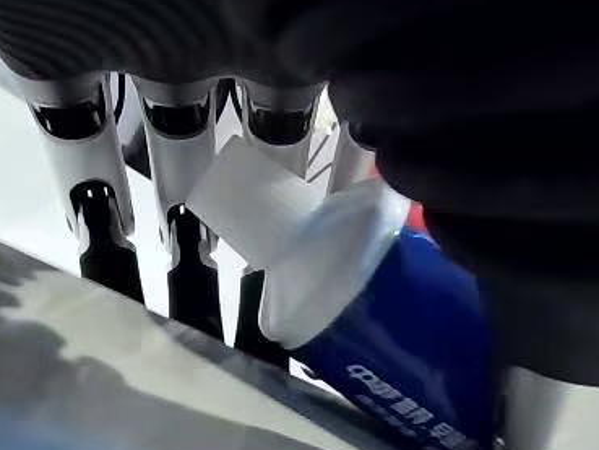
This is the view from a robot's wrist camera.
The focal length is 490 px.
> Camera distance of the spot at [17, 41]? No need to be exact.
82 mm.
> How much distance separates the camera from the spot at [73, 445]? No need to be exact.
68 mm.
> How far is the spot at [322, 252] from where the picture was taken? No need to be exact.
92 mm.
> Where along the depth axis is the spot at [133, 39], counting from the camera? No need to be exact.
77 mm.
